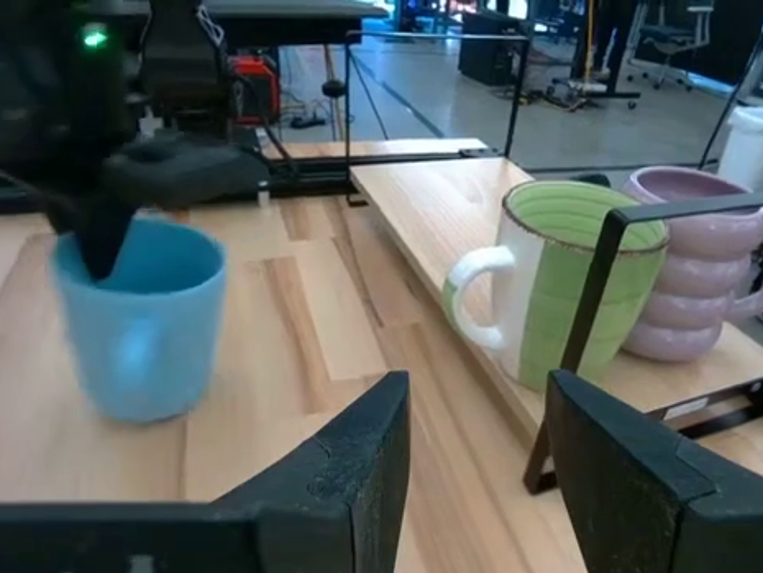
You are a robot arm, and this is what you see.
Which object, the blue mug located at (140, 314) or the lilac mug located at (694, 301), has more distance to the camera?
The lilac mug
